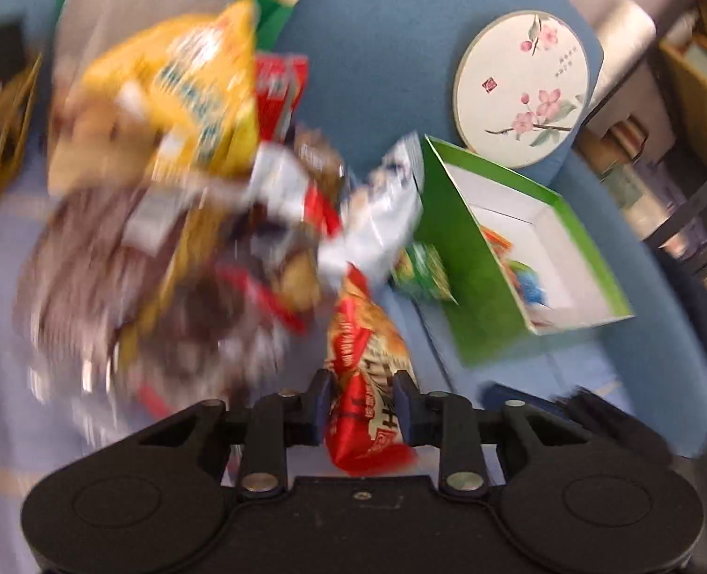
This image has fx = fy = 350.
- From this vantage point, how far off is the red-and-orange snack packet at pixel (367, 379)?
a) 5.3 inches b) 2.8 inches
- a) 5.3 inches
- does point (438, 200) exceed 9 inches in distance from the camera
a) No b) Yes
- b) Yes
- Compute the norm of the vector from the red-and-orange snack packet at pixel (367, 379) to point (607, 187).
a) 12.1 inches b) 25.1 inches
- b) 25.1 inches
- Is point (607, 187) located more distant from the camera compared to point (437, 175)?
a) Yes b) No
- a) Yes
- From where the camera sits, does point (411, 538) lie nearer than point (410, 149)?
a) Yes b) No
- a) Yes
